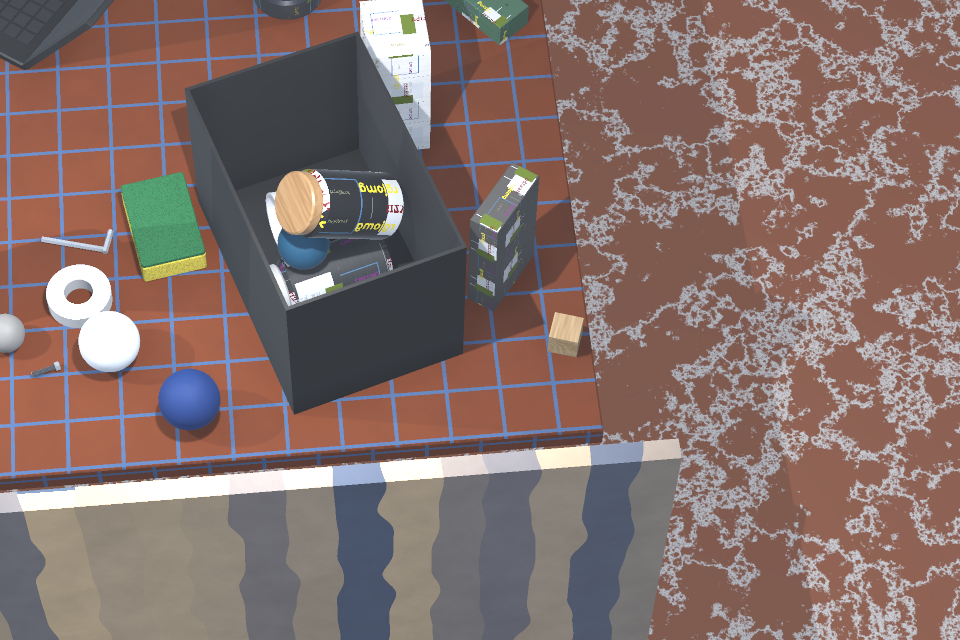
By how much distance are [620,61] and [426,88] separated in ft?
3.403

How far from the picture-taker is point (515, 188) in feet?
9.370

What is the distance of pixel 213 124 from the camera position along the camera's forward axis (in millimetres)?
2913

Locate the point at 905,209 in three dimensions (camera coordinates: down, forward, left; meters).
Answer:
(-0.160, 3.844, -0.615)

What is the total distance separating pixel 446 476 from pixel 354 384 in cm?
53.2

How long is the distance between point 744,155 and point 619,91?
0.694 ft

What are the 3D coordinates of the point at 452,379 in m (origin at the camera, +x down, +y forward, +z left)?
(0.065, 2.921, 0.030)

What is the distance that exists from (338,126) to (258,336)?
0.861 feet

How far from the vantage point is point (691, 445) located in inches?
143.23

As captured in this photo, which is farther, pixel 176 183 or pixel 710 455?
pixel 710 455

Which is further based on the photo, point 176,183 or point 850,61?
point 850,61

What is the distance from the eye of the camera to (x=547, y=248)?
9.878 ft

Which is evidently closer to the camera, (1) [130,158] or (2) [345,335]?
(2) [345,335]

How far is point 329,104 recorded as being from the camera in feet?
9.752

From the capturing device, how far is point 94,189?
3.037m

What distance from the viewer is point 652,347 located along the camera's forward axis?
371.6 cm

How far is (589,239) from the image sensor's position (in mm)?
3805
